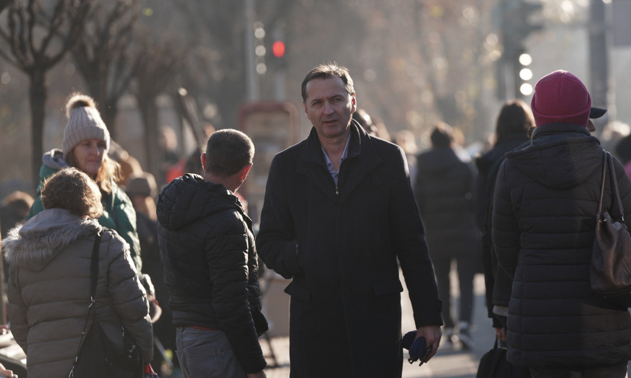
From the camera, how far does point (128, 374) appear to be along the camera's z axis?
33.7ft

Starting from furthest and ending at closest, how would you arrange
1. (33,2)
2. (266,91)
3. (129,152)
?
(266,91), (129,152), (33,2)

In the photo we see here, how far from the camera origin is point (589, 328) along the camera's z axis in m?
9.67

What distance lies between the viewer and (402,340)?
996 cm

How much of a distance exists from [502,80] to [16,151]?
71.5ft

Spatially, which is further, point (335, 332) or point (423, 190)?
point (423, 190)

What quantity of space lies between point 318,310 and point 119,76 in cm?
2407

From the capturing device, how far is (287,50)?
49.5 meters

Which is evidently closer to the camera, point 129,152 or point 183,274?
point 183,274

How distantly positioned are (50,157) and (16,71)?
59785 mm

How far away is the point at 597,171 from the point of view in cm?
987

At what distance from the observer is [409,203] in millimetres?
10048

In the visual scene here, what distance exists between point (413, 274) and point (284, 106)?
31338 mm

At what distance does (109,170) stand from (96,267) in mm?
3051

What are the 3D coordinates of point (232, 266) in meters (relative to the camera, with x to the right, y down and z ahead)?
(-0.34, 0.32, 10.04)

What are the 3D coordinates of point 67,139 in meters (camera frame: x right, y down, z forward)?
(-1.32, -0.26, 13.00)

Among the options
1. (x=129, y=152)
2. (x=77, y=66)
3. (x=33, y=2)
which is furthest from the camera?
(x=129, y=152)

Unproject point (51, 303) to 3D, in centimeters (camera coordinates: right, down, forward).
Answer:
(-110, 48, 1013)

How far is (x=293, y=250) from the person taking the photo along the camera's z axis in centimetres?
1003

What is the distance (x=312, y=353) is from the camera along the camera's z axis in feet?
32.6

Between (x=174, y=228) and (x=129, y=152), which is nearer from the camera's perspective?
(x=174, y=228)

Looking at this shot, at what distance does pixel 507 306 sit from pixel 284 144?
97.9ft

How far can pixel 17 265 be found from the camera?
10.2 metres
